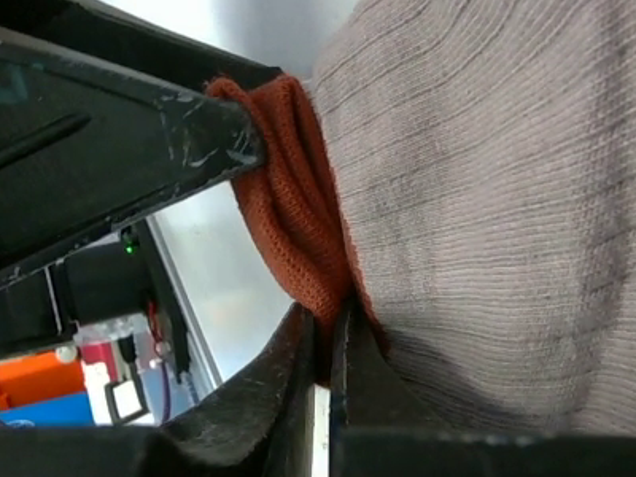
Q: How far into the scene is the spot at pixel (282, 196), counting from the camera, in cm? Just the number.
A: 13.5
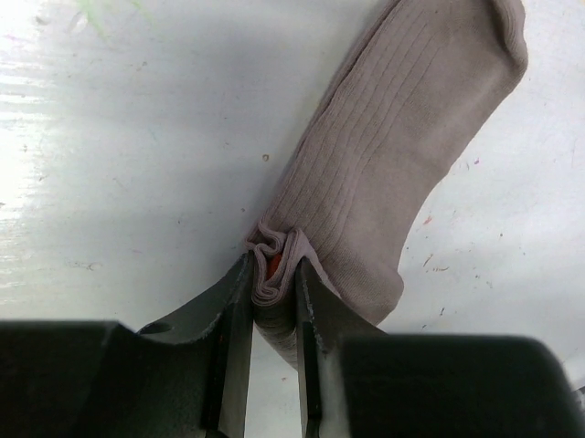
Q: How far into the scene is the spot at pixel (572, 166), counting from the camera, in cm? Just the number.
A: 23.5
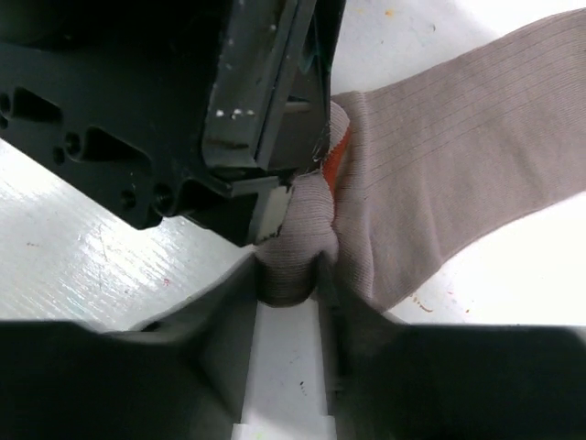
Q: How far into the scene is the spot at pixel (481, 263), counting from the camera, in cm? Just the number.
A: 16.9
